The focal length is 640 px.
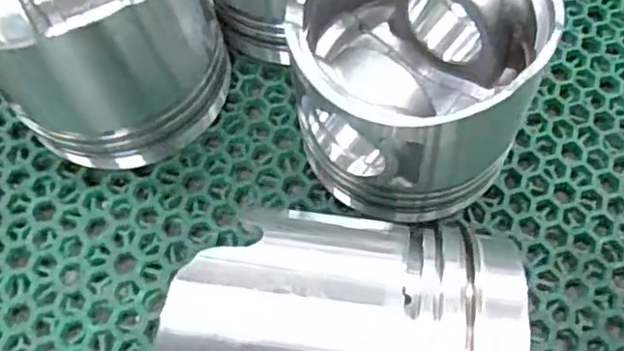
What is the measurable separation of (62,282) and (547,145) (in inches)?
8.39

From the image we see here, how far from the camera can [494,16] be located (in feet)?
0.754

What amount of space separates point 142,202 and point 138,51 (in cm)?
6.8

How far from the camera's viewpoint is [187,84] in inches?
10.60

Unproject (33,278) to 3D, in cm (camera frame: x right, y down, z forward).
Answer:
(-11.0, 4.1, 27.1)

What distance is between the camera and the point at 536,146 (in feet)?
0.923

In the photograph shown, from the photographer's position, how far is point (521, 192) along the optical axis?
10.68 inches

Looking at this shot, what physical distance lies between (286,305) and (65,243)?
0.485 feet

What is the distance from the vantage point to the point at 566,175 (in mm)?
273

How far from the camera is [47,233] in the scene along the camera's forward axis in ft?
0.917

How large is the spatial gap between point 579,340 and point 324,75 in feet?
0.475

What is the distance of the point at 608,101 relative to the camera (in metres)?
0.288

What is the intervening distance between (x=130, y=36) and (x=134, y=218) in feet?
0.262

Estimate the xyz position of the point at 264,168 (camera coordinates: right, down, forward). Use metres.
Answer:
(-0.020, -0.003, 0.286)

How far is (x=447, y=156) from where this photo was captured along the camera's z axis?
0.238 meters

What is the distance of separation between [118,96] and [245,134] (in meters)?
0.056

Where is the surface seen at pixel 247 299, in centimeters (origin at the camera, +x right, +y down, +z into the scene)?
(-1.6, 3.1, 16.5)

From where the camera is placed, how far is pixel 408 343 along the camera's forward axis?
15.8 centimetres
